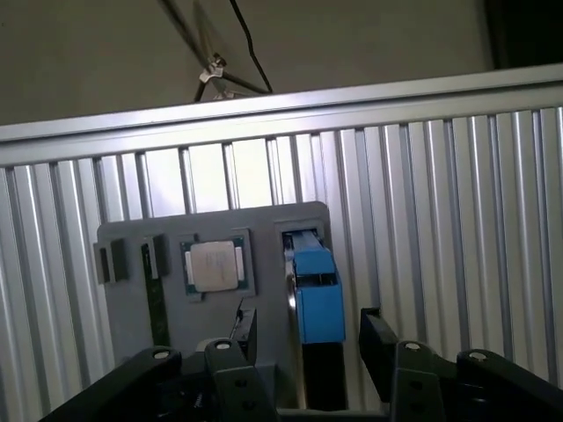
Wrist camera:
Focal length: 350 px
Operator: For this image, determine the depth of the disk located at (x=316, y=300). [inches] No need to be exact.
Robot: 6
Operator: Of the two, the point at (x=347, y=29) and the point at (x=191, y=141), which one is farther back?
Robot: point at (x=347, y=29)
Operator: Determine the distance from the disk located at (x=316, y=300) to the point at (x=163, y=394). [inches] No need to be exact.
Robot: 3
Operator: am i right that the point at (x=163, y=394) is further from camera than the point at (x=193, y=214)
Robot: No.
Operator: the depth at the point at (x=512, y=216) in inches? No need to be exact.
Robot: 12
